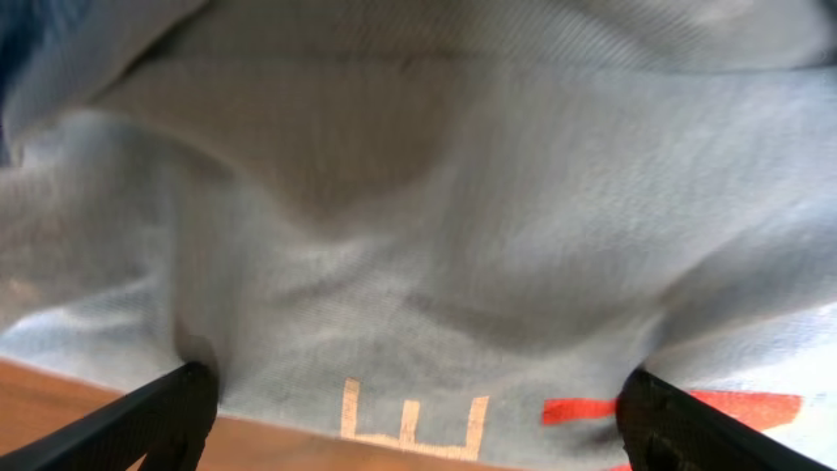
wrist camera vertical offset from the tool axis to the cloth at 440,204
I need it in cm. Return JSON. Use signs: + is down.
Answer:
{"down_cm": -4.4}
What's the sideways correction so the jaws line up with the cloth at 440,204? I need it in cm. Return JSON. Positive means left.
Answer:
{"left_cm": -0.5}
